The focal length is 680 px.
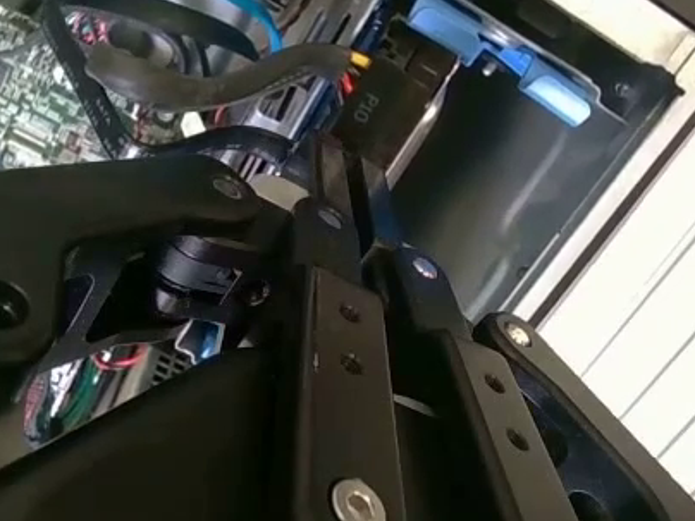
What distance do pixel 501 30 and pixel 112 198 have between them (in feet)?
0.336

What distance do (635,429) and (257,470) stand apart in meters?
0.377

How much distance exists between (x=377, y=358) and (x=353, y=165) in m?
0.076

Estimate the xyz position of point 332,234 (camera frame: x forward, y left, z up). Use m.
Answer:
(0.119, 0.003, 0.005)

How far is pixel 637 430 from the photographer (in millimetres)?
404

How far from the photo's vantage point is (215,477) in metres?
0.073

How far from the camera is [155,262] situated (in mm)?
107

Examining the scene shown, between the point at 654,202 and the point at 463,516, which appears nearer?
the point at 463,516

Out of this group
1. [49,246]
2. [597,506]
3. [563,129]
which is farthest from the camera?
[563,129]

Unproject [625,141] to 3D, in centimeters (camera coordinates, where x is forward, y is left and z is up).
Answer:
(16.2, -6.5, 2.8)

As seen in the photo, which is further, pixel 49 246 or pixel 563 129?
pixel 563 129

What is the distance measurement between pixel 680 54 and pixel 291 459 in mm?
125

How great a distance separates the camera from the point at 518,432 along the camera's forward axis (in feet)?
0.299

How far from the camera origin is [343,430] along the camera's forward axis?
0.077 m

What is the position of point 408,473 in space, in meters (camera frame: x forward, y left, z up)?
(0.086, -0.007, -0.026)

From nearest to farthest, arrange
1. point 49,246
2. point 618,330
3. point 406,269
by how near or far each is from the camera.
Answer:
point 49,246, point 406,269, point 618,330

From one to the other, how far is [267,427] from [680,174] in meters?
0.310

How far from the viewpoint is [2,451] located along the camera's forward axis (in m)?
0.068

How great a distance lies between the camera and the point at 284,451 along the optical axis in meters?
0.074

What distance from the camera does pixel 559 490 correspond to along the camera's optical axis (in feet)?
0.277

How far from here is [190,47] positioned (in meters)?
0.285

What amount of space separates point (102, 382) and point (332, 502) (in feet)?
0.862

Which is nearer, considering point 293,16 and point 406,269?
point 406,269
